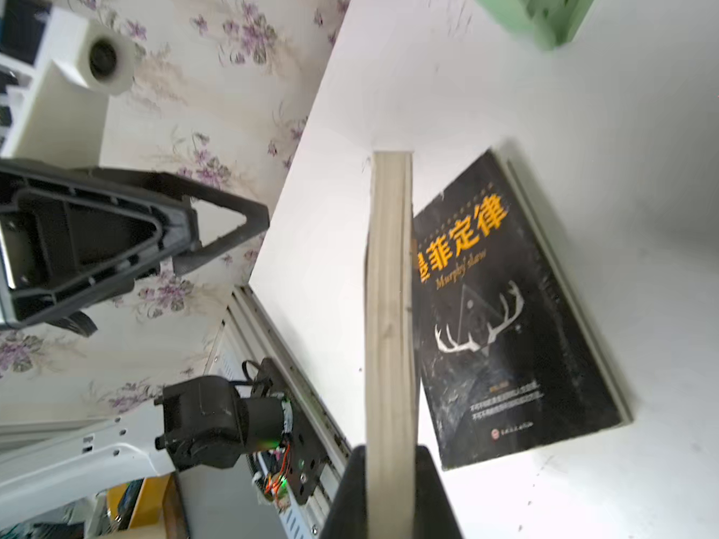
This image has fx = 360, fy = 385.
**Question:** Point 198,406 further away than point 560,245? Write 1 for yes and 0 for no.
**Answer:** 1

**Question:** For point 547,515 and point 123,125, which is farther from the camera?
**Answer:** Point 123,125 is the more distant one.

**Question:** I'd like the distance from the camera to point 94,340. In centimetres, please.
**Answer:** That's 65.7 centimeters.

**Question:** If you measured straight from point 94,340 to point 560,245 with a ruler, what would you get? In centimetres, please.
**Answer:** Estimated: 73.3 centimeters.

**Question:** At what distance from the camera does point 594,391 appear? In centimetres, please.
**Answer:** Close to 22.4 centimeters.

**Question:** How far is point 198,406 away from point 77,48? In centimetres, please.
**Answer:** It comes to 34.2 centimeters.

